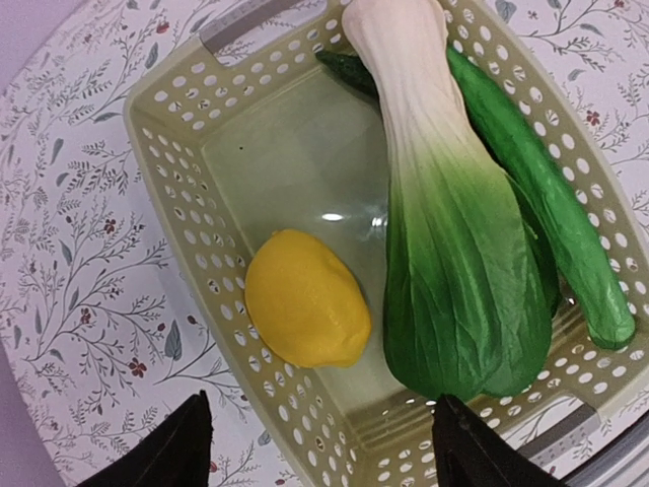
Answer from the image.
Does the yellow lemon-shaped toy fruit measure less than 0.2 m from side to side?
Yes.

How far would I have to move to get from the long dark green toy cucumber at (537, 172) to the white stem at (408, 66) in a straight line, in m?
About 0.089 m.

